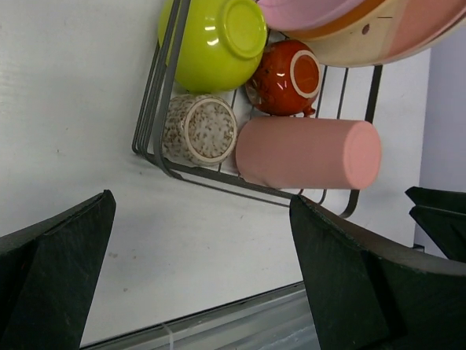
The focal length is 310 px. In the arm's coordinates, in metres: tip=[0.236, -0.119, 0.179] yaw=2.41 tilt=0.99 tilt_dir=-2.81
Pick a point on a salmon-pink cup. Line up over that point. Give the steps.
Salmon-pink cup: at (283, 152)
Going straight down, the gripper lands at: (100, 172)
Error right in the picture ≈ 0.138 m
Error up in the picture ≈ 0.019 m
Picture right, in the arm's axes = (cos(yaw), sin(yaw)) = (cos(2.41), sin(2.41)) = (-0.744, 0.668)
Picture up, in the arm's axes = (-sin(yaw), cos(yaw)) = (-0.668, -0.744)
Move = error right × picture right + error up × picture up = 0.138 × (-0.744, 0.668) + 0.019 × (-0.668, -0.744) = (-0.115, 0.078) m
Goal = tip + move = (0.236, -0.119) + (-0.115, 0.078) = (0.121, -0.041) m
Length of the move = √((-0.115)² + 0.078²) = 0.139 m
Lined up before moving (within 0.02 m)? 0.139 ≥ 0.02, so no
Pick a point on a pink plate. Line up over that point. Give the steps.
Pink plate: at (307, 7)
Going straight down, the gripper lands at: (100, 172)
Error right in the picture ≈ 0.170 m
Error up in the picture ≈ 0.161 m
Picture right, in the arm's axes = (cos(yaw), sin(yaw)) = (cos(2.41), sin(2.41)) = (-0.744, 0.668)
Picture up, in the arm's axes = (-sin(yaw), cos(yaw)) = (-0.668, -0.744)
Move = error right × picture right + error up × picture up = 0.170 × (-0.744, 0.668) + 0.161 × (-0.668, -0.744) = (-0.234, -0.006) m
Goal = tip + move = (0.236, -0.119) + (-0.234, -0.006) = (0.002, -0.125) m
Length of the move = √((-0.234)² + (-0.006)²) = 0.234 m
Lined up before moving (within 0.02 m)? 0.234 ≥ 0.02, so no
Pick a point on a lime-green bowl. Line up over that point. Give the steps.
Lime-green bowl: at (225, 29)
Going straight down, the gripper lands at: (100, 172)
Error right in the picture ≈ 0.079 m
Error up in the picture ≈ 0.123 m
Picture right, in the arm's axes = (cos(yaw), sin(yaw)) = (cos(2.41), sin(2.41)) = (-0.744, 0.668)
Picture up, in the arm's axes = (-sin(yaw), cos(yaw)) = (-0.668, -0.744)
Move = error right × picture right + error up × picture up = 0.079 × (-0.744, 0.668) + 0.123 × (-0.668, -0.744) = (-0.141, -0.039) m
Goal = tip + move = (0.236, -0.119) + (-0.141, -0.039) = (0.095, -0.158) m
Length of the move = √((-0.141)² + (-0.039)²) = 0.146 m
Lined up before moving (within 0.02 m)? 0.146 ≥ 0.02, so no
